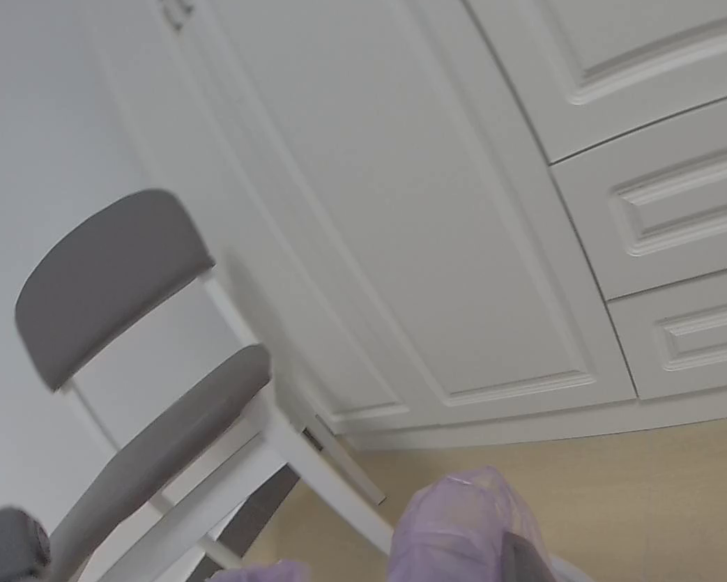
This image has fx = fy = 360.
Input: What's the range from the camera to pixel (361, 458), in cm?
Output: 94.8
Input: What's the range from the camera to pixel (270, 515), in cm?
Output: 97.4
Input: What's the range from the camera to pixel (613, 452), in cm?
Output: 44.0
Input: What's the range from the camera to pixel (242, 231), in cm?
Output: 75.4
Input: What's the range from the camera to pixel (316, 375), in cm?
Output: 86.9
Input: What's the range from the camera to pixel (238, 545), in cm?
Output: 88.5
